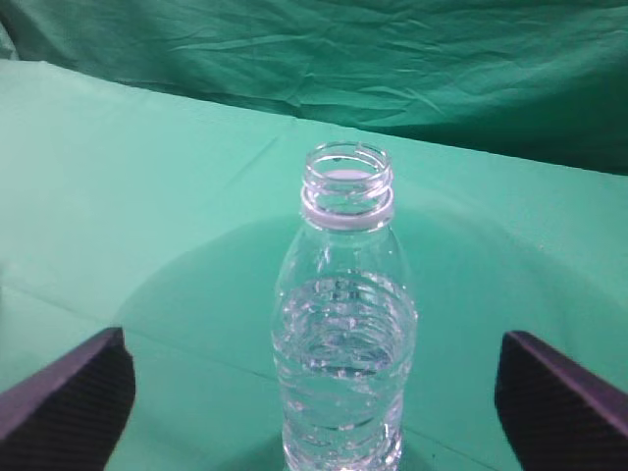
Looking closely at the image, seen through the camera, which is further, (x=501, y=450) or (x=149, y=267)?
(x=149, y=267)

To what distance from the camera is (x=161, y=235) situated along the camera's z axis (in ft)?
1.359

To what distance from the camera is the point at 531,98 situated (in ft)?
1.680

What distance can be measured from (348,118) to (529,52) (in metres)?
0.216

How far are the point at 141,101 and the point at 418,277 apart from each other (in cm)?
46.2

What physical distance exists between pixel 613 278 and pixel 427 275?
0.138 m

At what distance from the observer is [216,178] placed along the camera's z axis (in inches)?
19.34

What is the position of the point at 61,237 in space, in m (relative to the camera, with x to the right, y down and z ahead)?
(-0.218, 0.016, 0.415)

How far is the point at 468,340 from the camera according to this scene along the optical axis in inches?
12.64

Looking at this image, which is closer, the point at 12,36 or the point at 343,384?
the point at 343,384

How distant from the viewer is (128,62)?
710 millimetres

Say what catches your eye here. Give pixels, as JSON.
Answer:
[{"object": "bottle", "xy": [345, 324]}]

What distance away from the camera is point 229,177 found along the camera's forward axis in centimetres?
49.3

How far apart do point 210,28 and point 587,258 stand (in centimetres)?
50.8

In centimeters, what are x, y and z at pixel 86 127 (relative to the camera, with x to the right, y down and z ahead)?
(-27.7, -11.1, 58.7)

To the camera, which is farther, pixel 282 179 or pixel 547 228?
pixel 282 179

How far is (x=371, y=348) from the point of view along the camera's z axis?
177 millimetres

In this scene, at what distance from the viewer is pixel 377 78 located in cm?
57.7
